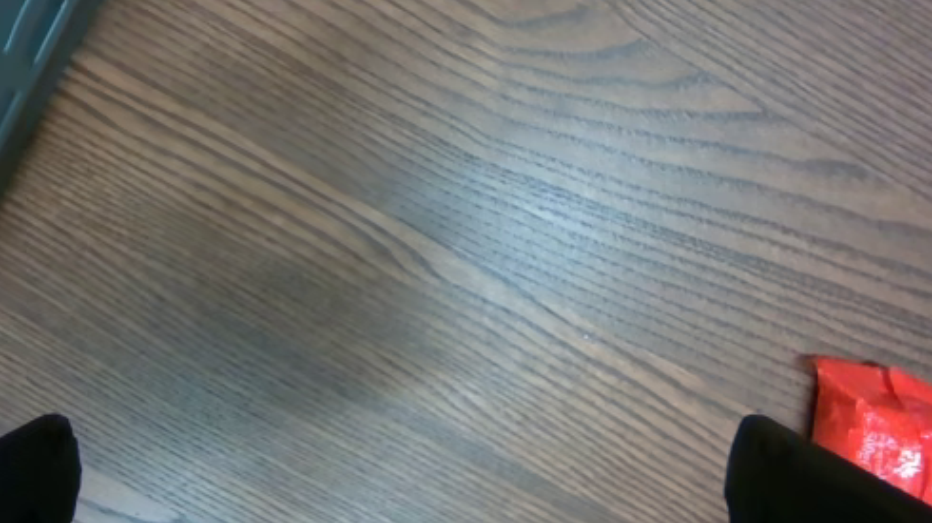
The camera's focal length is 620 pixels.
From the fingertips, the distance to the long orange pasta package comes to 271 mm.
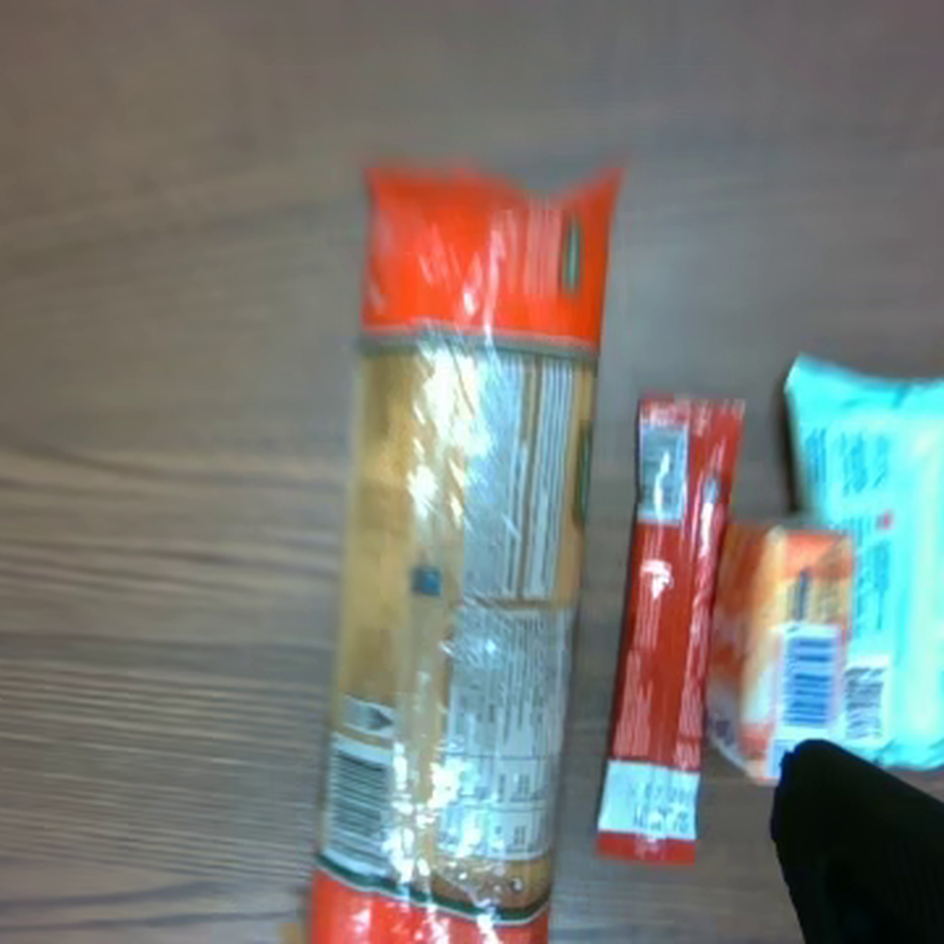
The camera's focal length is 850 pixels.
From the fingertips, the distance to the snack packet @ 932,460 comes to 236 mm.
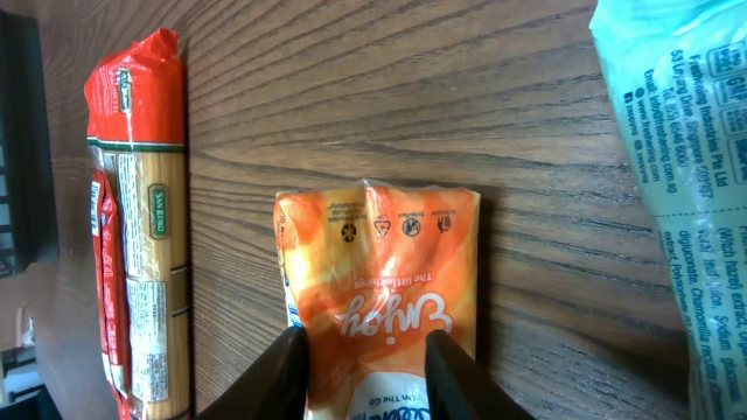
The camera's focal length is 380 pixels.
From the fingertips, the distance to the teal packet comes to 87 mm.
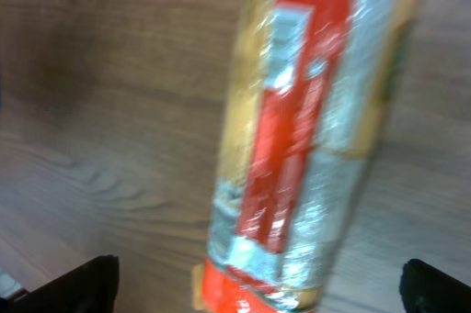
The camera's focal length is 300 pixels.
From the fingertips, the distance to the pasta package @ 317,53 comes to 89 mm.
